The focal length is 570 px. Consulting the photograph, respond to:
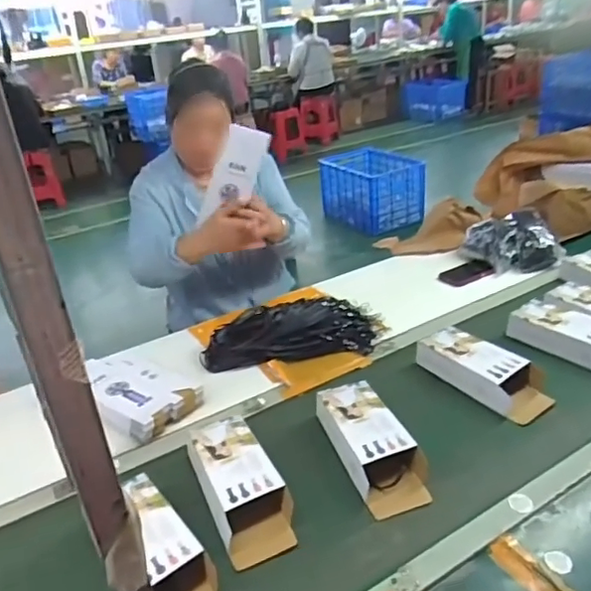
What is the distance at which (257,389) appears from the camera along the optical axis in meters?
1.108

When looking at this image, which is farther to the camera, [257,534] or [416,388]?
[416,388]

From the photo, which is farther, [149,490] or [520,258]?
[520,258]

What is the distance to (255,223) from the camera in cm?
124.5

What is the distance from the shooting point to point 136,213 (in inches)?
58.19

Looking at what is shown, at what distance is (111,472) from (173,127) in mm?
1132

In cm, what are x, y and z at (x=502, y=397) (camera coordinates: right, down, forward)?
(36.6, 18.2, 101.4)

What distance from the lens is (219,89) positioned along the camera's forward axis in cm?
134.3

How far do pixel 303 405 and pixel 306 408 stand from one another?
1.3 centimetres

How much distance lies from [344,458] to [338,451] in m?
0.029

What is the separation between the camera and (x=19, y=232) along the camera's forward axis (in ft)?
1.068

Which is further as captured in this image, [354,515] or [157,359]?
[157,359]

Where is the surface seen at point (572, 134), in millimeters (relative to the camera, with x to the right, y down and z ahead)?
(816, -474, 1688)

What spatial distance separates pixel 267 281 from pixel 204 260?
0.633 ft

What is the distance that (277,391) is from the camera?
110.9cm

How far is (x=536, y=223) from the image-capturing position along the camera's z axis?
1505 millimetres

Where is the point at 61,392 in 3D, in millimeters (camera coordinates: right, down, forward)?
(-155, 64, 374)

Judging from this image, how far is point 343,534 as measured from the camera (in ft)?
2.655

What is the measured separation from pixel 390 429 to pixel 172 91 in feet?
3.077

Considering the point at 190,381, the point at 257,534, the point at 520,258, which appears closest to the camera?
the point at 257,534

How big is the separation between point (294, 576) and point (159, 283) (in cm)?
80.9

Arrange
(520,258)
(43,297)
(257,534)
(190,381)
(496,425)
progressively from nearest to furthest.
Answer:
(43,297), (257,534), (496,425), (190,381), (520,258)

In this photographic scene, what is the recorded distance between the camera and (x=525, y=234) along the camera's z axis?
4.829ft
